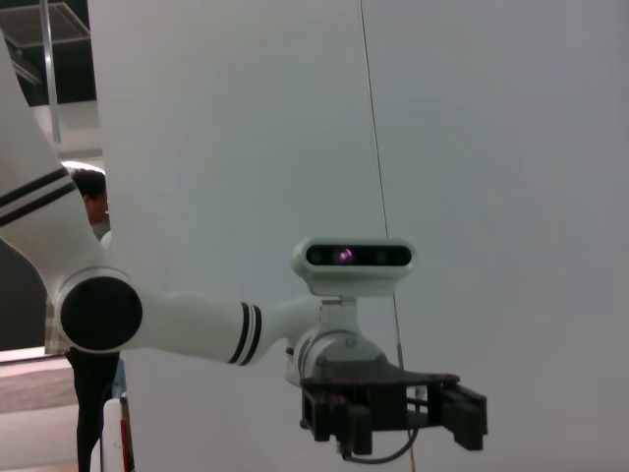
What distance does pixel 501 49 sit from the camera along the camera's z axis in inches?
31.84

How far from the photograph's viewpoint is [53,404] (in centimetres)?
310.6

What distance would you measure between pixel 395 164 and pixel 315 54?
0.622 ft

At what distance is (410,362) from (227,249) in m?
0.30

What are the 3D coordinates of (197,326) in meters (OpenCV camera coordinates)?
(-0.113, 0.081, 0.544)

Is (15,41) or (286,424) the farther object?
(15,41)

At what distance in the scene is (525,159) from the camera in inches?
31.60

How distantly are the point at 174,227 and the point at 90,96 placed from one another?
11.410 ft

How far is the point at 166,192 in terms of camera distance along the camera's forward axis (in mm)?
843

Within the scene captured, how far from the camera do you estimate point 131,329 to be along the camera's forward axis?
50.9cm

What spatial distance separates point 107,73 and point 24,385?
2.83 m

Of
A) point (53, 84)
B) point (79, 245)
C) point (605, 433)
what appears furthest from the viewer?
point (53, 84)

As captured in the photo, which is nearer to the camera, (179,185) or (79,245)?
(79,245)

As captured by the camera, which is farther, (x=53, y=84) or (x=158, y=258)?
(x=53, y=84)

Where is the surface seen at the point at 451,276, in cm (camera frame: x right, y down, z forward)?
(17.7, 5.3, 80.8)

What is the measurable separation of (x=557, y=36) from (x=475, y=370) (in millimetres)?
460

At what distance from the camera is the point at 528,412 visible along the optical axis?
79.6cm

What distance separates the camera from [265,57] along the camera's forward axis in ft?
2.74

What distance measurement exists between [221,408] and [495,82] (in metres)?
0.58

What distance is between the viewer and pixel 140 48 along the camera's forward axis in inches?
33.55

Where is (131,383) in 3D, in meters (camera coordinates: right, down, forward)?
(-0.261, 0.200, 0.824)

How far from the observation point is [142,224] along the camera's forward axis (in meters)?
0.84

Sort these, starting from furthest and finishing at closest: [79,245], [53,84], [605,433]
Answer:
[53,84]
[605,433]
[79,245]
